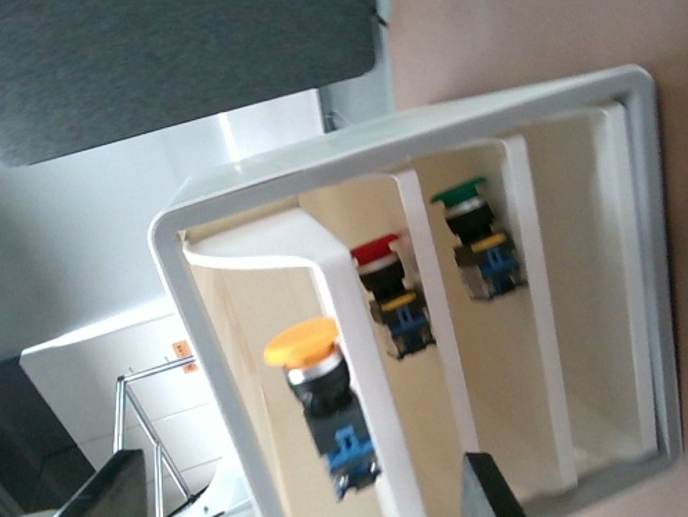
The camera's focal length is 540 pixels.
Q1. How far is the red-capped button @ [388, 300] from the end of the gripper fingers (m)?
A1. Around 0.193 m to the red-capped button @ [388, 300].

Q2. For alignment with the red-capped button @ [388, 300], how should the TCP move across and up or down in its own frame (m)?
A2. Go 0.043 m right and 0.032 m up.

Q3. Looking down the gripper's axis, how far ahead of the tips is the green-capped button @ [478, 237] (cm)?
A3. Roughly 19.4 cm.

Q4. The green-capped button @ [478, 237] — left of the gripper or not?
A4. no

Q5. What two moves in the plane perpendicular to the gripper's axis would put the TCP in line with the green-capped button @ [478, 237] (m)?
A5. It's 0.103 m right and 0.073 m up.

